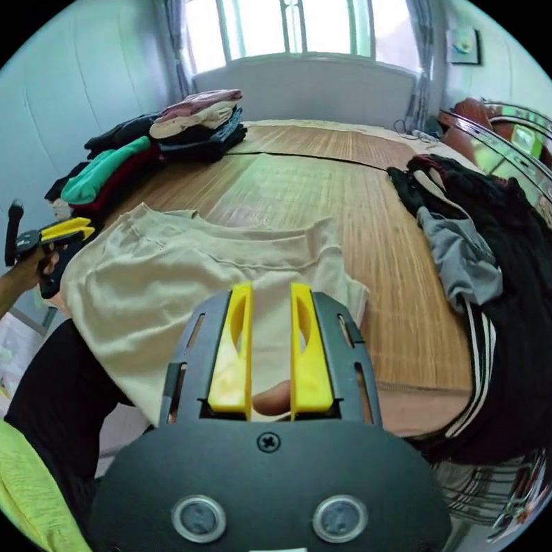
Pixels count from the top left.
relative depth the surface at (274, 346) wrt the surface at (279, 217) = -0.194 m.
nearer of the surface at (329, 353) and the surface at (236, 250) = The surface at (329, 353).
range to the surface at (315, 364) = 0.069 m.
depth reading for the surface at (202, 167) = 0.686 m.
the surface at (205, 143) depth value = 0.661 m.
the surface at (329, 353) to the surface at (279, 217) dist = 0.387 m.
